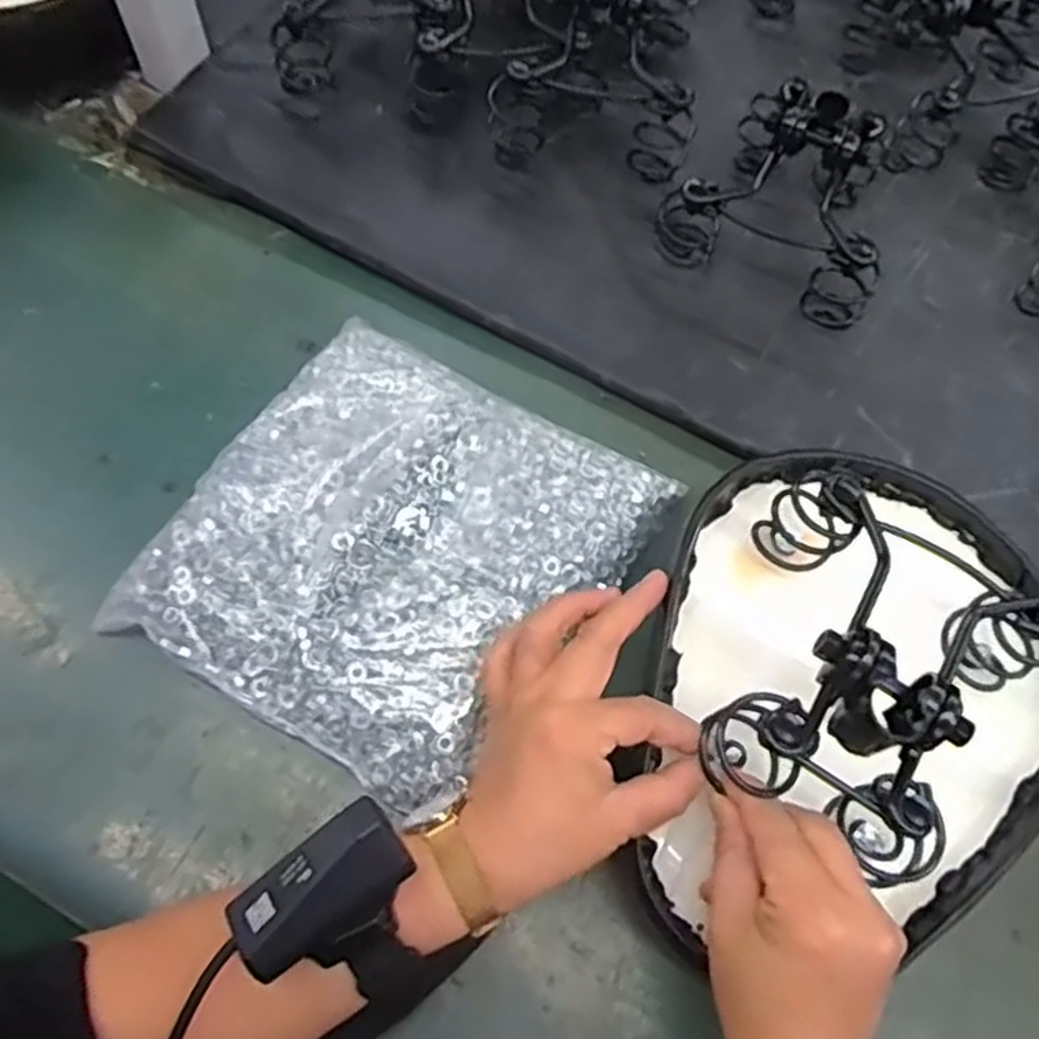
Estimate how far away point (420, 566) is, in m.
0.484
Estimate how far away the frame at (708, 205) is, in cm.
59.8
